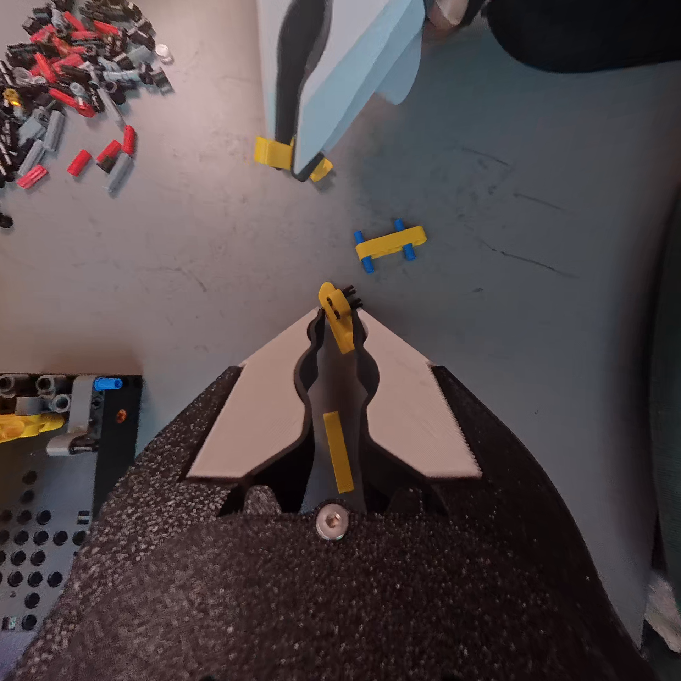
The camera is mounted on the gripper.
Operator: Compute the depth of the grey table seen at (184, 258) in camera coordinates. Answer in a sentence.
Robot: The camera is separated from the grey table seen at (184, 258) by 16.2 centimetres.
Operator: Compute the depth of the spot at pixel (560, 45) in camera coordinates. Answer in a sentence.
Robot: The camera is separated from the spot at pixel (560, 45) by 16.8 centimetres.
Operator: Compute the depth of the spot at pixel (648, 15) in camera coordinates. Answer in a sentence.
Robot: The camera is separated from the spot at pixel (648, 15) by 16.2 centimetres.
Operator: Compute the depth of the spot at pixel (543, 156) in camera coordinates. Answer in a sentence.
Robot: The camera is separated from the spot at pixel (543, 156) by 17.2 centimetres.
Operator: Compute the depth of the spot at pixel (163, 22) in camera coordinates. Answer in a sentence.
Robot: The camera is separated from the spot at pixel (163, 22) by 17.8 centimetres.
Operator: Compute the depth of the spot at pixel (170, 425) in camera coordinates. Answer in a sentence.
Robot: The camera is separated from the spot at pixel (170, 425) by 7.5 centimetres.
